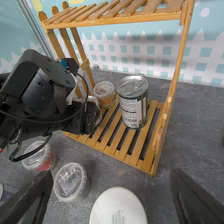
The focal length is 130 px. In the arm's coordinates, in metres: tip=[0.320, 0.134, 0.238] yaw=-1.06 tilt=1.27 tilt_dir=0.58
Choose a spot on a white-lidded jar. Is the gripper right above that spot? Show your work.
White-lidded jar: pixel (118, 205)
Going straight down, the gripper lands at: (127, 212)
Error right in the image ≈ -0.013 m
Error up in the image ≈ 0.009 m
Image right, in the arm's axes = (cos(yaw), sin(yaw)) = (cos(-1.06), sin(-1.06)) = (0.489, -0.872)
Image up, in the arm's axes = (-sin(yaw), cos(yaw)) = (0.872, 0.489)
Move = error right * image right + error up * image up = -0.013 * (0.489, -0.872) + 0.009 * (0.872, 0.489) = (0.001, 0.016) m
Target = tip + move = (0.320, 0.134) + (0.001, 0.016) = (0.321, 0.150) m
Distance to move = sqrt(0.001^2 + 0.016^2) = 0.016 m
Lined up (within 0.02 m)? 0.016 < 0.02, so yes
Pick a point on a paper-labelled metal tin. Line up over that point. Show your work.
Paper-labelled metal tin: pixel (133, 102)
Going straight down, the gripper lands at: (127, 212)
Error right in the image ≈ 0.033 m
Error up in the image ≈ 0.190 m
Image right, in the arm's axes = (cos(yaw), sin(yaw)) = (cos(-1.06), sin(-1.06)) = (0.489, -0.872)
Image up, in the arm's axes = (-sin(yaw), cos(yaw)) = (0.872, 0.489)
Move = error right * image right + error up * image up = 0.033 * (0.489, -0.872) + 0.190 * (0.872, 0.489) = (0.182, 0.064) m
Target = tip + move = (0.320, 0.134) + (0.182, 0.064) = (0.502, 0.198) m
Distance to move = sqrt(0.182^2 + 0.064^2) = 0.193 m
Lined up to begin with (within 0.02 m)? 0.193 >= 0.02, so no
